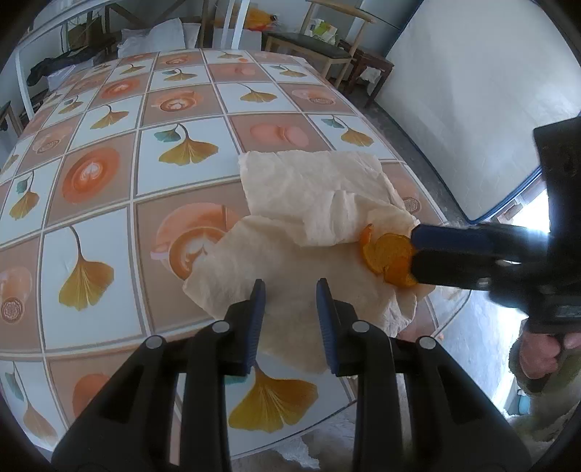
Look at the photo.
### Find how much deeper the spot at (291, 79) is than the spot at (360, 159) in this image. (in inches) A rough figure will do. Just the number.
4

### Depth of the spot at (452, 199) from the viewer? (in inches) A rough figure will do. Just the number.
48

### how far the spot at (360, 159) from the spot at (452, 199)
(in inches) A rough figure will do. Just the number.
57

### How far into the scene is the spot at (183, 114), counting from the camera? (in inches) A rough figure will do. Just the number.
8

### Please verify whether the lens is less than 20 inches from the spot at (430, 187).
no

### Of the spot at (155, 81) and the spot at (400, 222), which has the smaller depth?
spot at (400, 222)

